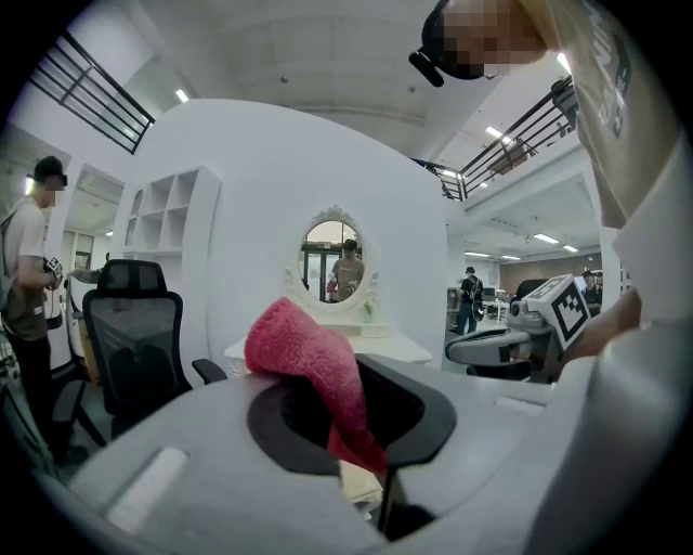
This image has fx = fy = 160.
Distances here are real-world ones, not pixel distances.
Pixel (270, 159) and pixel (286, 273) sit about 100 centimeters from each other.
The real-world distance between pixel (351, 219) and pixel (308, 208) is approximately 33 centimeters.
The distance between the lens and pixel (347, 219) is 113 centimeters.
